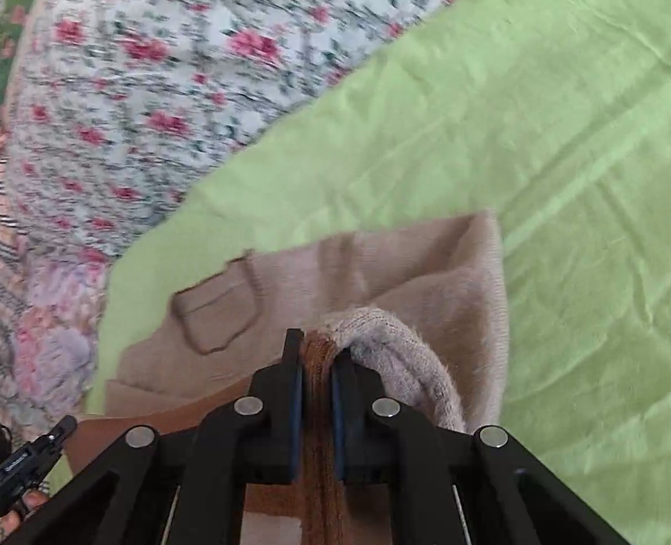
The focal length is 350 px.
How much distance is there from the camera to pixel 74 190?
442mm

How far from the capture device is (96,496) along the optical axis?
4.8 cm

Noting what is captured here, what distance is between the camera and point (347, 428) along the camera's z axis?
7.9 cm

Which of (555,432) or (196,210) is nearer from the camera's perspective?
(555,432)

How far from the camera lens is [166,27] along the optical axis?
10.18 inches

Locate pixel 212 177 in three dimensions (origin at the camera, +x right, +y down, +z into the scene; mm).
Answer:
(-146, -112, 393)

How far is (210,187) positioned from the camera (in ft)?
1.294

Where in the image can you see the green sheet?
(631, 214)

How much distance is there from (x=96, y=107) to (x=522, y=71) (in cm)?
43.6

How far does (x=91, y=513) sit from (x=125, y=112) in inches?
16.56

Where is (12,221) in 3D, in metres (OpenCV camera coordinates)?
(-0.718, -0.100, 0.535)

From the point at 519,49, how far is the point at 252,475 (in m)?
0.275

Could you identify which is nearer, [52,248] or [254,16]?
[254,16]

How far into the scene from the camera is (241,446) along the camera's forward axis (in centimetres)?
7.1

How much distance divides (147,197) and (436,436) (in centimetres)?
51.1

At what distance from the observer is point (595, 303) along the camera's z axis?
0.405 feet

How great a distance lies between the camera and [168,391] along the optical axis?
1.058 feet

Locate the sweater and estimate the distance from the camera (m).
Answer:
(403, 271), 0.197 m

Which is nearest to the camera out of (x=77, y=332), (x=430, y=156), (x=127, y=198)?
(x=430, y=156)
